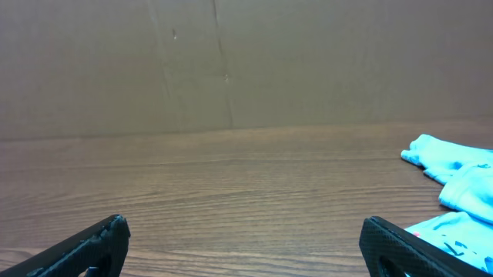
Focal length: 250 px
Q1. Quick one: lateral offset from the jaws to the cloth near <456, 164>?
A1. Looks like 32.9 centimeters right.

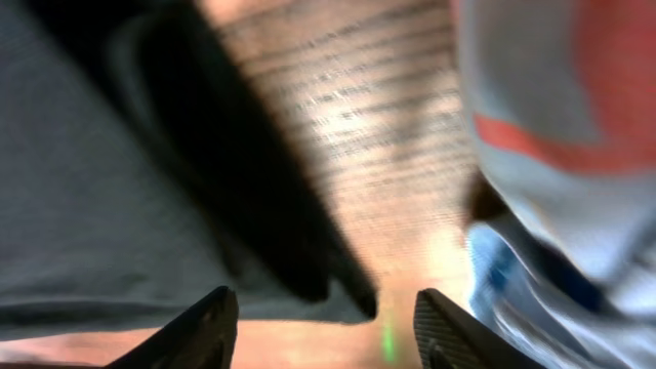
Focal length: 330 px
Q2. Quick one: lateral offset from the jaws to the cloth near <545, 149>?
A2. Looks like 3.0 centimeters right.

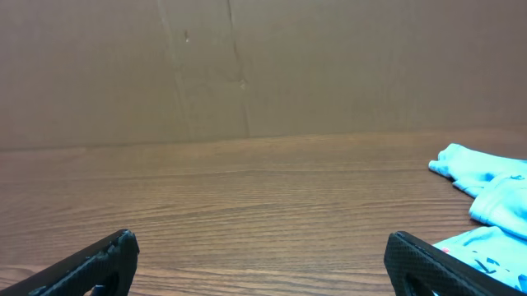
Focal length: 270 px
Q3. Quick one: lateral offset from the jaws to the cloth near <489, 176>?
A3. Looks like 32.9 centimeters right.

